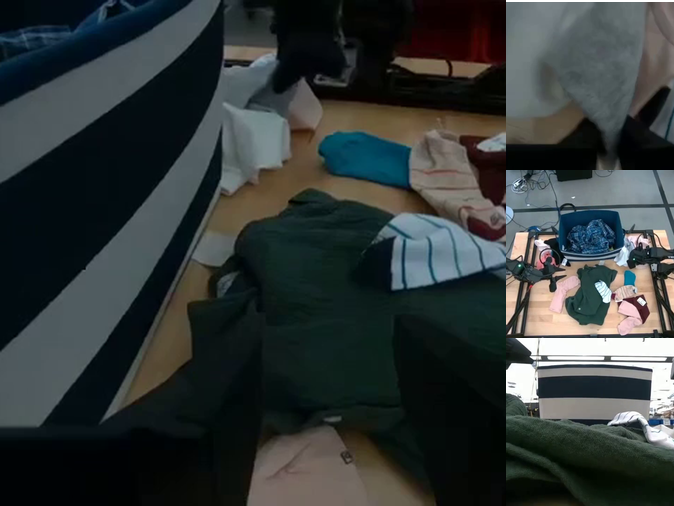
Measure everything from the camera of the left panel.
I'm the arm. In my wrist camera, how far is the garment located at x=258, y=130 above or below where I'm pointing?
up by 0.018 metres
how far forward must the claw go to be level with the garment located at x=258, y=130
0.410 metres
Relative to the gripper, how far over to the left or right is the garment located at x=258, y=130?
left by 0.048 metres
